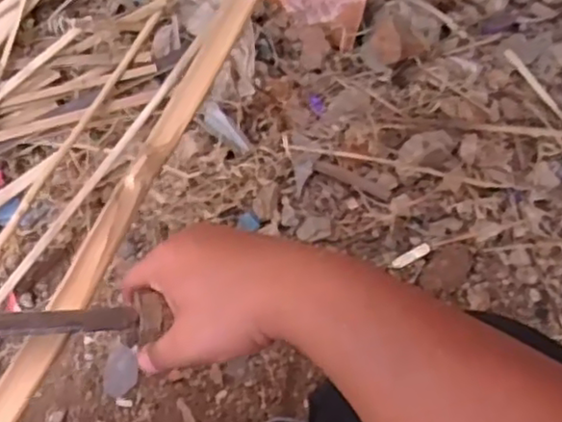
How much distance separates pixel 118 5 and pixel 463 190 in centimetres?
60.0

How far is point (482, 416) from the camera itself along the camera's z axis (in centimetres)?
31.2

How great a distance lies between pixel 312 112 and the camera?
1.021 m

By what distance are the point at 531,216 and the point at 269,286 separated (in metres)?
0.724

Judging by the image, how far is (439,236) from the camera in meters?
0.974

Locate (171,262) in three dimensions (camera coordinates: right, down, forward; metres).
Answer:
(-0.066, 0.031, 0.402)

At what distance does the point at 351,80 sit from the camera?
3.445 feet

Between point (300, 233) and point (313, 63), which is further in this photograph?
point (313, 63)

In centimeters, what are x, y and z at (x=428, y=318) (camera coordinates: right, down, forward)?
(7.1, 5.3, 34.6)

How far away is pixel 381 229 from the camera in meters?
0.962

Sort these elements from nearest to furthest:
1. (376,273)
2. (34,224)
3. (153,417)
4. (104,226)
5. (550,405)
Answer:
1. (550,405)
2. (376,273)
3. (104,226)
4. (153,417)
5. (34,224)

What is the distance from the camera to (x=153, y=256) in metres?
0.410

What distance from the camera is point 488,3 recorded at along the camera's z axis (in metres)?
1.209

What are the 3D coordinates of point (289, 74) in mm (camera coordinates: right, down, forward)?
(9, -206, 1048)

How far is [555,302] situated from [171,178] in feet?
1.748

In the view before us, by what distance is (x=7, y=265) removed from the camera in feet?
2.769

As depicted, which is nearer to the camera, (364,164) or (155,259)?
(155,259)

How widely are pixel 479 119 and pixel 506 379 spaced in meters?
0.781

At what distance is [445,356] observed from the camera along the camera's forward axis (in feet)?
1.084

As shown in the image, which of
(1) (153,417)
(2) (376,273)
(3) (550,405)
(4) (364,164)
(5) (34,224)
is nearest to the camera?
(3) (550,405)

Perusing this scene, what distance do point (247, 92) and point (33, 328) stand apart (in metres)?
0.620

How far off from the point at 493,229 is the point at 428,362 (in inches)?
27.41

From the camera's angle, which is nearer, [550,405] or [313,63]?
[550,405]
